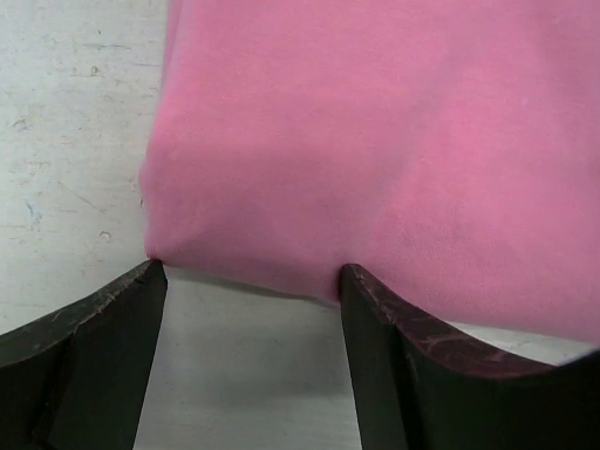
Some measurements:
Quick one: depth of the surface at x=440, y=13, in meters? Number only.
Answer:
0.143
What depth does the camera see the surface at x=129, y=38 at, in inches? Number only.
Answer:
5.8
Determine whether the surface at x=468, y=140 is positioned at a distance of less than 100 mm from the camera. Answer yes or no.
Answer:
No.
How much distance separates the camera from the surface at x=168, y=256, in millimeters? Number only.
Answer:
150
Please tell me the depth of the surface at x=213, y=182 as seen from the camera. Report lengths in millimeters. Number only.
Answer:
145
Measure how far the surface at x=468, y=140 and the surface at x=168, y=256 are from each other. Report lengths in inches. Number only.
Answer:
4.0
